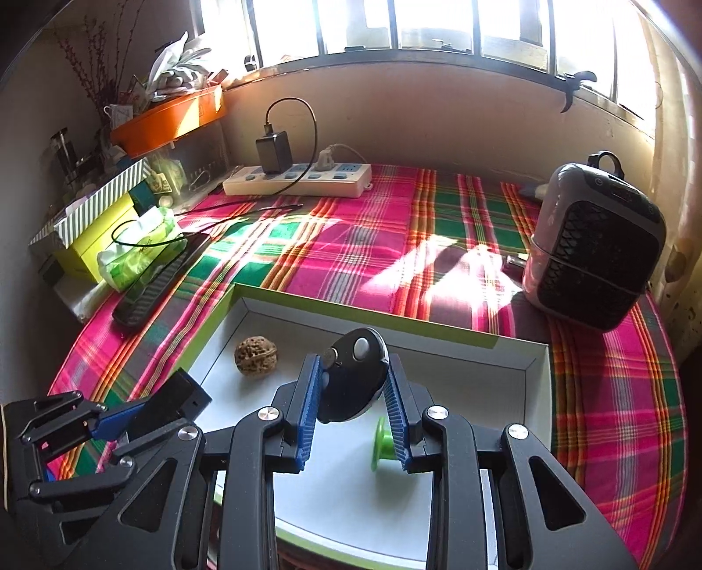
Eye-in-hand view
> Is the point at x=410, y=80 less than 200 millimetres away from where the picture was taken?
no
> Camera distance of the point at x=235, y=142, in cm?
About 51.3 centimetres.
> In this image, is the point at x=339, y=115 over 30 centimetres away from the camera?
yes
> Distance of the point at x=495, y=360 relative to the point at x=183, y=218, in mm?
I'd say 493 millimetres.
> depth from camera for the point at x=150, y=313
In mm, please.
Around 243 millimetres.
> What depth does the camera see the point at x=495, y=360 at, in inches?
6.5 inches.
